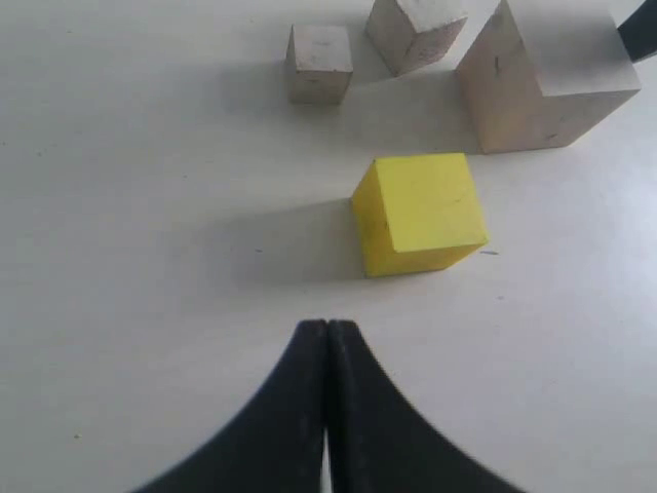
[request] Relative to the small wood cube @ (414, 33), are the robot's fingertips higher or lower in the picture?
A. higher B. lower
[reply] B. lower
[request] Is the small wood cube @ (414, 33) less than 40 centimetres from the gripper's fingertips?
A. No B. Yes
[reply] B. Yes
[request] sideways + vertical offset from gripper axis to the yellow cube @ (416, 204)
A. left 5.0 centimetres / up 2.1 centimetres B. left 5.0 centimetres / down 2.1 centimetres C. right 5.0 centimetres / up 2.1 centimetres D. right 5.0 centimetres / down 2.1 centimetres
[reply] D. right 5.0 centimetres / down 2.1 centimetres
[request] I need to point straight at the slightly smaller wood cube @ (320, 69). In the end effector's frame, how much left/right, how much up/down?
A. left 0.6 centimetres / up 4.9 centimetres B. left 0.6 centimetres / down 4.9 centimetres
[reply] A. left 0.6 centimetres / up 4.9 centimetres
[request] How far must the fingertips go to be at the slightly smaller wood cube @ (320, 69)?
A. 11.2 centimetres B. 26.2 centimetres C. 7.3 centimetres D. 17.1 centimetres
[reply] B. 26.2 centimetres
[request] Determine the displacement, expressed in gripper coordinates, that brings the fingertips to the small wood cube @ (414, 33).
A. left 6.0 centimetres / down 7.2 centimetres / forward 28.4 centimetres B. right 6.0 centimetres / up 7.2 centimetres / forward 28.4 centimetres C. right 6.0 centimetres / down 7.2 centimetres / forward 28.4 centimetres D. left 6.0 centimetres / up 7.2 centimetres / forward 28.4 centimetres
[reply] B. right 6.0 centimetres / up 7.2 centimetres / forward 28.4 centimetres
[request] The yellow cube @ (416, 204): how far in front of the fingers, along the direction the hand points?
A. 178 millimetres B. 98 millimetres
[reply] A. 178 millimetres
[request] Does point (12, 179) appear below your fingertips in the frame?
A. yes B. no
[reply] B. no
